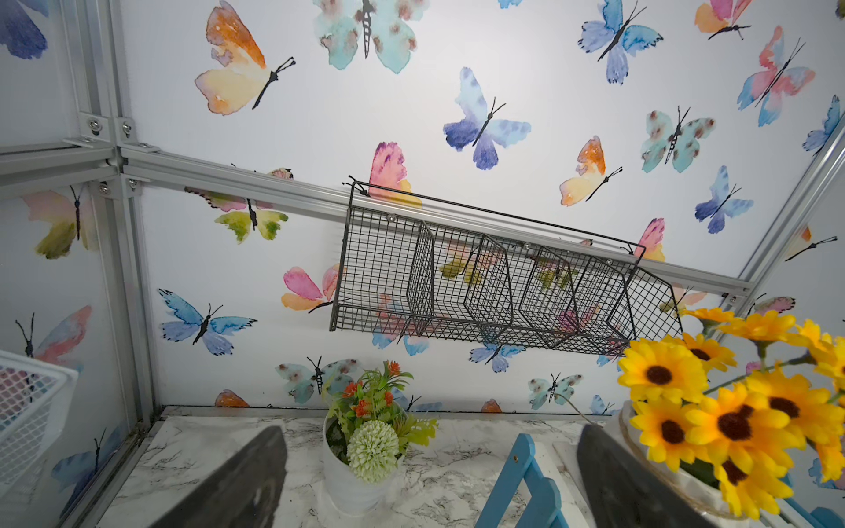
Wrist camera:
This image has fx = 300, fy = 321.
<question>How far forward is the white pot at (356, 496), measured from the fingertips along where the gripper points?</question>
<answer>16.9 cm</answer>
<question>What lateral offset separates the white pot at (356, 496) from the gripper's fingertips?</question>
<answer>Left by 9.6 cm</answer>
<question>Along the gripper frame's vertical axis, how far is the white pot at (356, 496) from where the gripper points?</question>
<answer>Down by 35.8 cm</answer>
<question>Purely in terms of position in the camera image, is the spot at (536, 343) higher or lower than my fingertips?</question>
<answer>Higher</answer>
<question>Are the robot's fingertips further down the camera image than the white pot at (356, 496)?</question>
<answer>No</answer>
